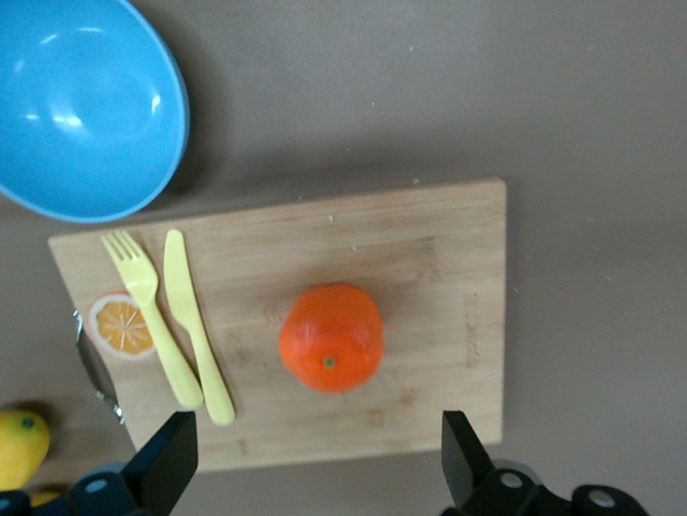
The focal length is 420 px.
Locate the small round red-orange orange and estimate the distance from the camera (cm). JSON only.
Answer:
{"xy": [331, 337], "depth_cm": 26.6}

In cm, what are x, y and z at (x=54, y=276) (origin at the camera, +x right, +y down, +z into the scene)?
(-23.0, 1.1, 32.3)

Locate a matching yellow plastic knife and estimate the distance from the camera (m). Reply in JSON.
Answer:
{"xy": [196, 326], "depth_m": 0.322}

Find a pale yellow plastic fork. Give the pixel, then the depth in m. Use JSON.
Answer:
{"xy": [148, 317], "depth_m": 0.315}

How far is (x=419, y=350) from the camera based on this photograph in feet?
1.106

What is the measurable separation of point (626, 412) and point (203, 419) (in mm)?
383

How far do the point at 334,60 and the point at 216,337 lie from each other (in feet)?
0.726

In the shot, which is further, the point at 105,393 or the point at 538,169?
the point at 105,393

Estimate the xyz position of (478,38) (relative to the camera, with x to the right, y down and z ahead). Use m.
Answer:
(0.085, -0.145, 0.267)

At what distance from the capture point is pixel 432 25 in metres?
0.264

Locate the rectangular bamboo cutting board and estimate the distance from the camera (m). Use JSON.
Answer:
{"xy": [429, 269], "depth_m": 0.310}

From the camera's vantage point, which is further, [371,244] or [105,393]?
[105,393]

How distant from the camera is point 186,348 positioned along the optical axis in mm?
332

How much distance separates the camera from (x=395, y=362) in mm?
341

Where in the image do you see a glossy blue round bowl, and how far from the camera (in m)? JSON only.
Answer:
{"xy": [81, 102], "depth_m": 0.266}

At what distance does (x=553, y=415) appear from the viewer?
380 mm

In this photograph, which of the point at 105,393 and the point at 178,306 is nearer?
the point at 178,306

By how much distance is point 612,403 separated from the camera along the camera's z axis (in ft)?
1.233

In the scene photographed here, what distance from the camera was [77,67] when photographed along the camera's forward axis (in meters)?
0.257

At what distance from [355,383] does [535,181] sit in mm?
193

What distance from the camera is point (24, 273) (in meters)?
0.322

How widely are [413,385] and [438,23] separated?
27.0cm
